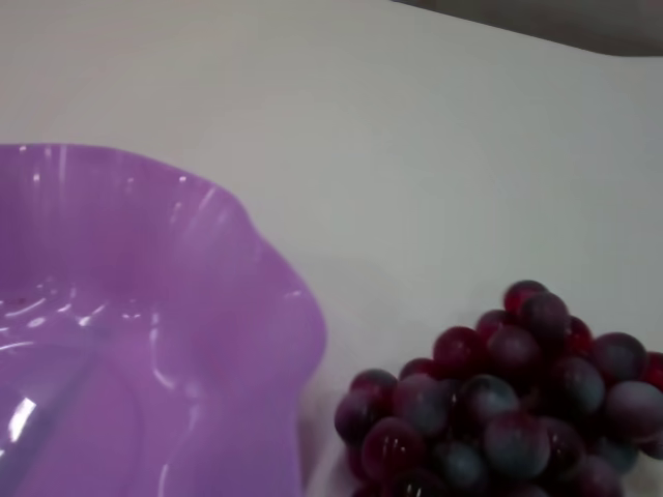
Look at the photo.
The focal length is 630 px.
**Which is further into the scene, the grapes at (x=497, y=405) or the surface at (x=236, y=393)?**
surface at (x=236, y=393)

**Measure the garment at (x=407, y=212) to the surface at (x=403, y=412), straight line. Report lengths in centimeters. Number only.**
Not found

